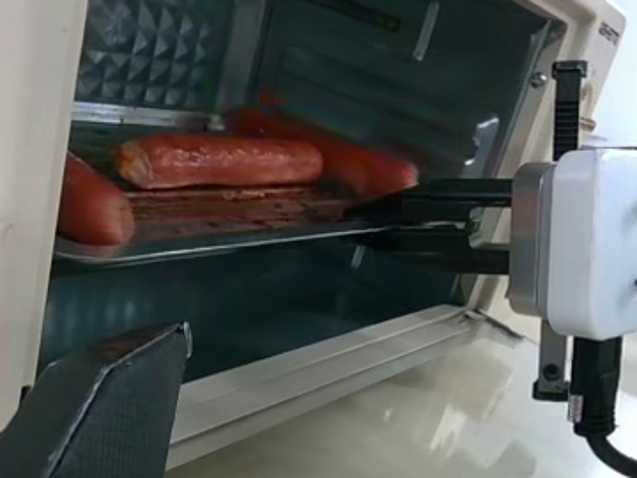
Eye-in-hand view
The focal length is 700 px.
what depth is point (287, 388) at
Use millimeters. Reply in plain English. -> The camera sees point (287, 388) at a depth of 249 millimeters.
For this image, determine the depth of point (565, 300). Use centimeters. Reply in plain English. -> From the viewpoint of this photo, point (565, 300) is 18 centimeters away.
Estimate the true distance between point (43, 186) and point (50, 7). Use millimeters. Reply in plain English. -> Point (43, 186) and point (50, 7) sit about 35 millimeters from each other.
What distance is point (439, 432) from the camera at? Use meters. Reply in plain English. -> The camera sees point (439, 432) at a depth of 0.31 meters.
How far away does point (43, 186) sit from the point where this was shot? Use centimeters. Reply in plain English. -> Relative to the camera, point (43, 186) sits at a depth of 15 centimeters.
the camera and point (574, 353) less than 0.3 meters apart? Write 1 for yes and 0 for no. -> 1
